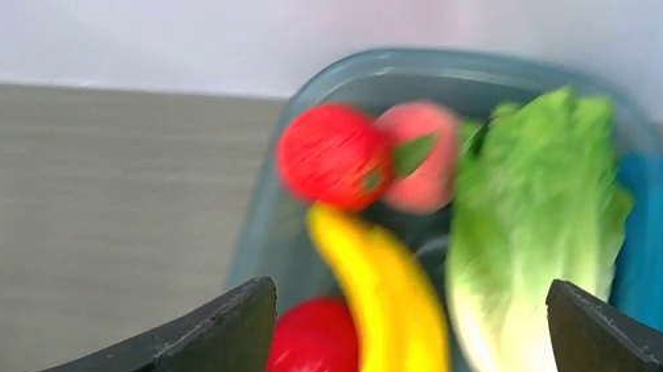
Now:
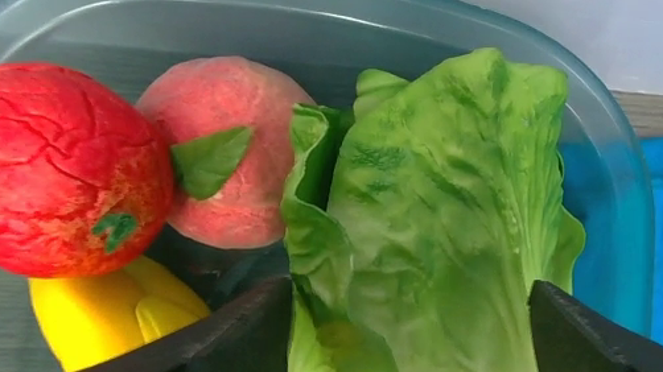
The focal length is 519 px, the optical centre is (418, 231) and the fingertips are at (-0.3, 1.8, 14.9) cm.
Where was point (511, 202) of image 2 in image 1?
[577, 173]
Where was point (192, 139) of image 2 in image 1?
[404, 141]
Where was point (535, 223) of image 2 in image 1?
[591, 184]
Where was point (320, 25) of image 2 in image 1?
[473, 85]
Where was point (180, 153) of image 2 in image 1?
[397, 149]
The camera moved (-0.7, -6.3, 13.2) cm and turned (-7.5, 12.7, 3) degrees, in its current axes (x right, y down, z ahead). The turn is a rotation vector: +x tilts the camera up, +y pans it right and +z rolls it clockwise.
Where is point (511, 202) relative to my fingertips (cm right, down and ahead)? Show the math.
Same point in image 1: (577, 173)
Lens distortion: small
Corrected for the turn = (577, 173) rotated by (7.5, -12.7, -3) degrees = (455, 101)
Shift in y = 101 − 202 = -101 px
Pixels from centre = 101 − 231 = -130 px
Depth = (focal length × move down − pixels from centre × move ahead) ÷ shift = (519 × (-6.3) − (-130) × 13.2) ÷ (-101) = (-3269.7 − (-1716)) ÷ (-101) = -1553.7 ÷ (-101) = 15.4 cm
Right of the camera = (x − centre x) × depth ÷ focal length = (511 − 418) × 15.4 ÷ 519 = 2.8 cm
Down from the camera = (y − centre y) × depth ÷ focal length = (202 − 231) × 15.4 ÷ 519 = -0.9 cm
From the fingertips = (right, down, depth) − fingertips = (2.8, -0.9, 15.4) − (-0.3, 1.8, 14.9) = (3.1, -2.7, 0.5) cm
Is that point where the fingertips would close? no
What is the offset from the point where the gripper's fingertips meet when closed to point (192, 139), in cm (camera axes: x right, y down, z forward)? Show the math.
Same point in image 1: (404, 141)
Lens distortion: small
Corrected for the turn = (404, 141) rotated by (7.5, -12.7, -3) degrees = (277, 69)
Shift in x = 277 − 192 = 85 px
Pixels from centre = 277 − 418 = -141 px
Depth = (focal length × move right − pixels from centre × move ahead) ÷ shift = (519 × (-0.7) − (-141) × 13.2) ÷ 85 = (-363.3 − (-1861.2)) ÷ 85 = 1497.9 ÷ 85 = 17.6 cm
Right of the camera = (x − centre x) × depth ÷ focal length = (192 − 418) × 17.6 ÷ 519 = -7.7 cm
Down from the camera = (y − centre y) × depth ÷ focal length = (139 − 231) × 17.6 ÷ 519 = -3.1 cm
From the fingertips = (right, down, depth) − fingertips = (-7.7, -3.1, 17.6) − (-0.3, 1.8, 14.9) = (-7.4, -4.9, 2.7) cm
Is that point where the fingertips would close? no
